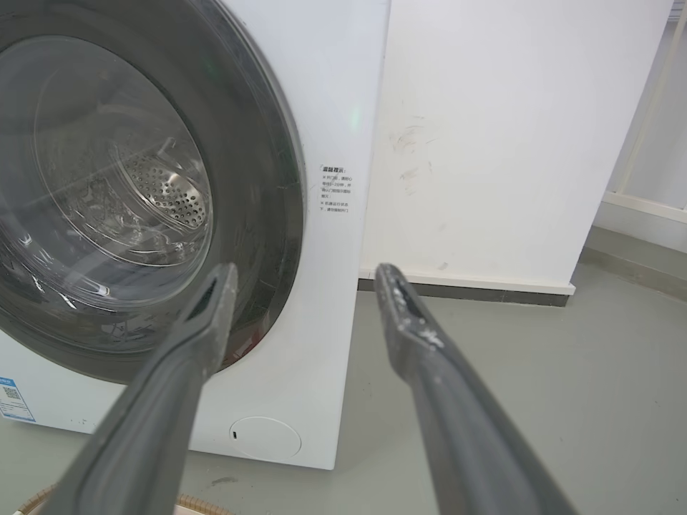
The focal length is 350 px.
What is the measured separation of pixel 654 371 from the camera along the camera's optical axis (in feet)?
2.915

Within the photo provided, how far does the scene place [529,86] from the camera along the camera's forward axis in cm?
81.1

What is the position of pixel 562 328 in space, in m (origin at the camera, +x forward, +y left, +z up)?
(1.015, -0.583, -0.191)

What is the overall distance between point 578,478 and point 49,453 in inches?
36.83

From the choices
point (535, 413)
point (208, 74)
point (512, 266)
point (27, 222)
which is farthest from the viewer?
point (512, 266)

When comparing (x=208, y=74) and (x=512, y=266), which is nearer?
(x=208, y=74)

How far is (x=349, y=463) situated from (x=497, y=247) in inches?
26.78

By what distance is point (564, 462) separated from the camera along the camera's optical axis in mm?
666

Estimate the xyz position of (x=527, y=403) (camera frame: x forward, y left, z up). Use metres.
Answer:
(0.781, -0.381, -0.304)

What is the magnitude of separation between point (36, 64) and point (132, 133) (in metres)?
0.107

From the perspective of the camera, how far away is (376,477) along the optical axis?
0.614m

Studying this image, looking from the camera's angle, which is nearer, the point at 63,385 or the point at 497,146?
the point at 63,385

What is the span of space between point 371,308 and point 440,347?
0.976 metres

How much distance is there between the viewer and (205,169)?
32.9cm

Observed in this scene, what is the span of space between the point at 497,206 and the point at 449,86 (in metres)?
0.325

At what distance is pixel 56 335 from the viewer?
0.421 meters

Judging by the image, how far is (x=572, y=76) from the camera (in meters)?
0.794

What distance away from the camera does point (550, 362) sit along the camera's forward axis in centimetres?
89.5

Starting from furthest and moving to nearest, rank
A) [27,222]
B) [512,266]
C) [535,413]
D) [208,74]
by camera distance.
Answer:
[512,266] > [535,413] > [27,222] > [208,74]

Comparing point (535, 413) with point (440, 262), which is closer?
point (535, 413)

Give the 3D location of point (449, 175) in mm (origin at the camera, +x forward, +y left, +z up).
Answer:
(931, -264, 209)

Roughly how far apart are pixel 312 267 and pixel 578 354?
2.748 ft

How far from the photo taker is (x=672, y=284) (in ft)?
3.892
